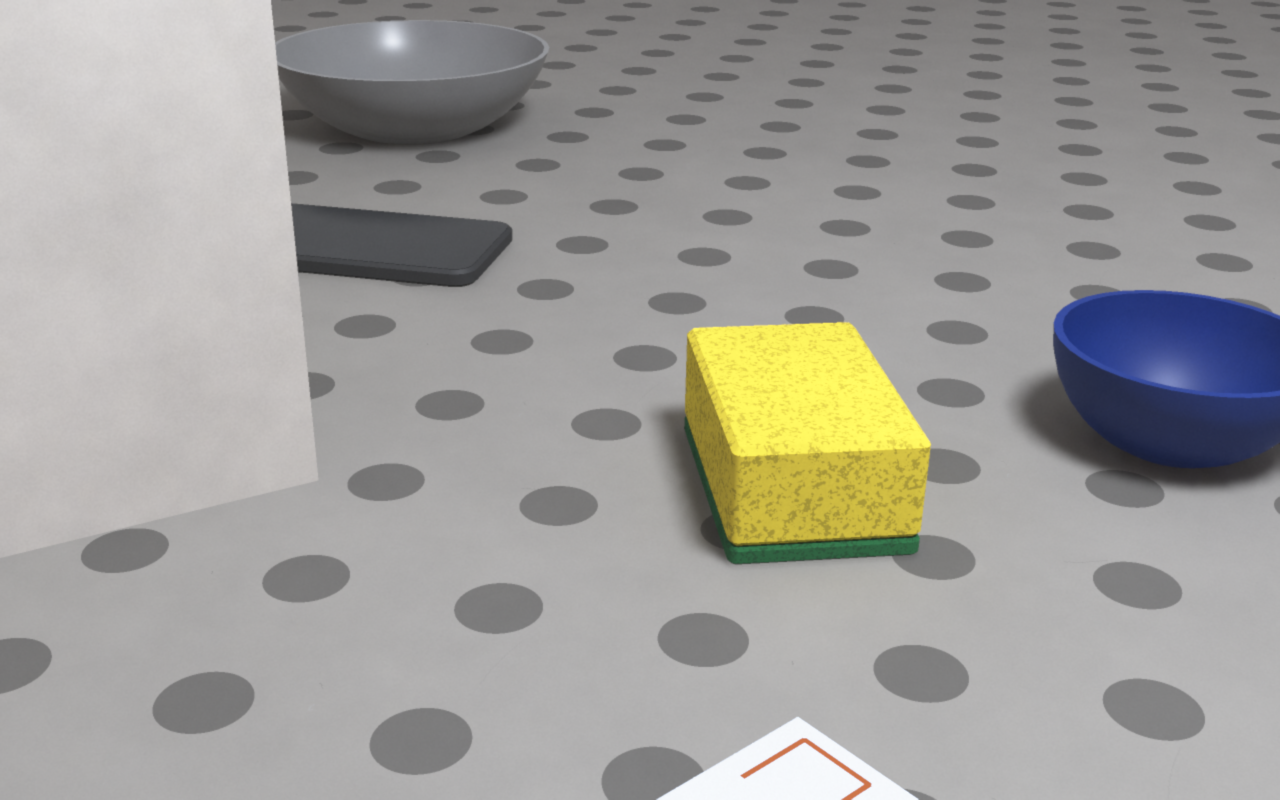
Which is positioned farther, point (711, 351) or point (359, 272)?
point (359, 272)

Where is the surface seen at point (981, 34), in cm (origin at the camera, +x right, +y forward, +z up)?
(26.9, 111.3, 28.8)

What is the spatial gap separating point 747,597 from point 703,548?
0.093 ft

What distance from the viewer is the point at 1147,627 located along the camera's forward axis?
1.289ft

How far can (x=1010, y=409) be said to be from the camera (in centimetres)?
51.5

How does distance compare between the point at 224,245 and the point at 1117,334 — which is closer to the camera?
the point at 224,245

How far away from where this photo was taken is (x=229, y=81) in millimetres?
396

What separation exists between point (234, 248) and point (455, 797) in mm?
180

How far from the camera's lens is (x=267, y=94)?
0.403 m

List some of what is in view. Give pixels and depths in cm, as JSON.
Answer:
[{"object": "sponge", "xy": [802, 444], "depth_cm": 40.5}]

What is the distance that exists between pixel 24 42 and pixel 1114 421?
344 mm

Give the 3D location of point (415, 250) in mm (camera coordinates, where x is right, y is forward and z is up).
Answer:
(-101, 632, 67)

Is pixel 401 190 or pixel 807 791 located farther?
pixel 401 190

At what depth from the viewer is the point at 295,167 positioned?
2.528ft

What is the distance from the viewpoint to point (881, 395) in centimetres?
43.4

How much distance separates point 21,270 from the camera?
0.388m

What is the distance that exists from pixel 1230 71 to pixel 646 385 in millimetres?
678

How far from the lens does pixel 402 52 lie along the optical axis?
895 mm
